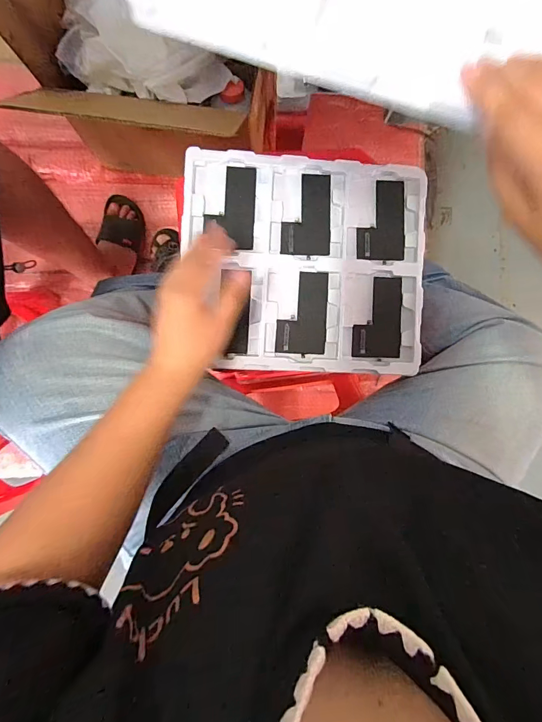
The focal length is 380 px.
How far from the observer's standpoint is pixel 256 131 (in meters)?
0.677

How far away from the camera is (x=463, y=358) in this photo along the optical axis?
0.514m

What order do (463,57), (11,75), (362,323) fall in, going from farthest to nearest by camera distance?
(11,75) > (362,323) > (463,57)

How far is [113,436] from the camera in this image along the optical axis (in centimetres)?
32.9

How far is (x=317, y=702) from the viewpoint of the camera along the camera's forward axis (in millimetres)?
170

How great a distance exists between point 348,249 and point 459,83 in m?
0.287

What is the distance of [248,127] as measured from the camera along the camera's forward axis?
2.227 feet

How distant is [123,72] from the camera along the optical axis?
0.627m

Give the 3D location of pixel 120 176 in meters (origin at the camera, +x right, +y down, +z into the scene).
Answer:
(-0.358, -0.451, 0.903)

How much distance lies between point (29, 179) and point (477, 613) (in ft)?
2.800

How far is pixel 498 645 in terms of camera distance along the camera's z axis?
1.045 ft

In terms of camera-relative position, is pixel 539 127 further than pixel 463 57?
No

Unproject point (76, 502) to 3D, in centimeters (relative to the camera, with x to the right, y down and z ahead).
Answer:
(-14.1, 10.1, 30.9)

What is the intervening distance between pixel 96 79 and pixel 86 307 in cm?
44.3

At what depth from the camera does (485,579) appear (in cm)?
33.8

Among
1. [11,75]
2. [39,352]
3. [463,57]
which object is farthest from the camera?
[11,75]

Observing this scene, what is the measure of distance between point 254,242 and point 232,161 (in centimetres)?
10.9

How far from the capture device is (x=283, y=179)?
0.475m

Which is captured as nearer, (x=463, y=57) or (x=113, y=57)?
(x=463, y=57)

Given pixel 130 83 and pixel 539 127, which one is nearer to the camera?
pixel 539 127

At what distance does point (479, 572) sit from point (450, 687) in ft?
0.775

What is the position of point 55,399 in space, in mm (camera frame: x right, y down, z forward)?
(-226, 37, 433)

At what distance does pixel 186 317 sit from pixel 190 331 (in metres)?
0.013
